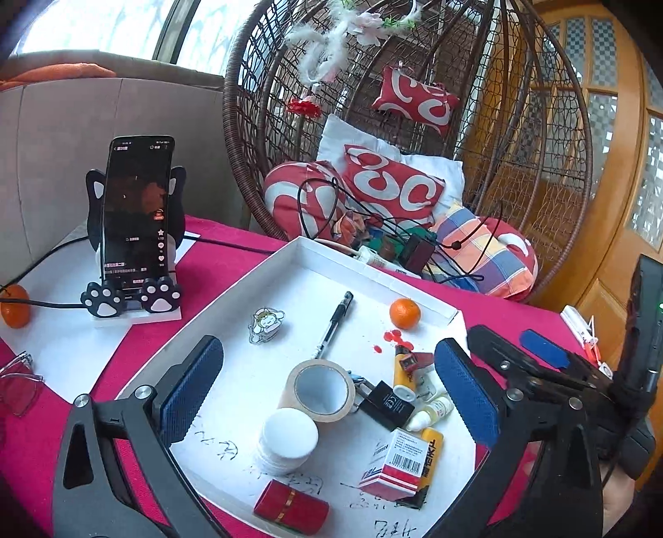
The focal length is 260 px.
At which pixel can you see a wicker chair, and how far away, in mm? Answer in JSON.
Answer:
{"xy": [414, 124], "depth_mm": 875}

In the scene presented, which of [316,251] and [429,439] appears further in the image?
[316,251]

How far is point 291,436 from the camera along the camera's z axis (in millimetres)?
115

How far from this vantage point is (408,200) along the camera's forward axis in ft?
2.589

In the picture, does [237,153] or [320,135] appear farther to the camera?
[320,135]

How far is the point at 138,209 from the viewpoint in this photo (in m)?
0.188

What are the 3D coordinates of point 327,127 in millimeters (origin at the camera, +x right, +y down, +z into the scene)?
(-1, -484, 769)

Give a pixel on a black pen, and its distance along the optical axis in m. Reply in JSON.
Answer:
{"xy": [334, 325], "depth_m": 0.278}

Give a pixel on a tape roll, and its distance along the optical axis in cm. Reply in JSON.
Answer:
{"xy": [321, 387], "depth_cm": 17.1}

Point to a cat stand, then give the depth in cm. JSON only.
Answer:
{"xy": [161, 296], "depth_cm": 19.4}

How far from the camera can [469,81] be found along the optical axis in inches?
26.30

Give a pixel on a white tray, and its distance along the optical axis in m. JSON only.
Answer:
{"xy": [265, 269], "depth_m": 0.281}

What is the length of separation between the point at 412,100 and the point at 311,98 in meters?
0.455

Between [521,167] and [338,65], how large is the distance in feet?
2.385

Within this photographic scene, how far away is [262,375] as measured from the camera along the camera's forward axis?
20.3 centimetres

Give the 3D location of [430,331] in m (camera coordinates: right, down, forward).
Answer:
(0.139, 0.083, 0.321)

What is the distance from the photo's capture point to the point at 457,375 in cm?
8.5

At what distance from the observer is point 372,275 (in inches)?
13.31

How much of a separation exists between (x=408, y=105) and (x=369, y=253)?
679 mm

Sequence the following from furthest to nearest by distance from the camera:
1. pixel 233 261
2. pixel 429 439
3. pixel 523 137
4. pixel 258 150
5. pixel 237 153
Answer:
pixel 523 137 → pixel 258 150 → pixel 237 153 → pixel 233 261 → pixel 429 439

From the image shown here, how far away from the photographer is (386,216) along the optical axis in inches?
30.08

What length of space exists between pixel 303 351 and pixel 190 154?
0.571 metres

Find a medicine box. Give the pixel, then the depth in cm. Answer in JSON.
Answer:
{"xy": [394, 459], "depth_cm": 13.7}
